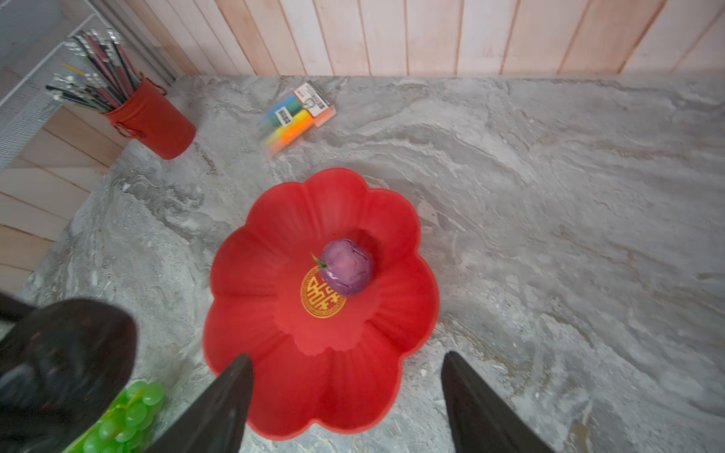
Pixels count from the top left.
Prompt: How far forward along the gripper's axis does the small purple fruit sit relative to the gripper's fingertips? (in inches) Number only.
Response: 5.8

Prompt: Determine whether the red scalloped fruit bowl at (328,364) is within 20 inches of the end-effector fingertips.
Response: Yep.

Prompt: What left-right shift would put the TCP in line with the small purple fruit? (in inches)
Response: left: 0.2

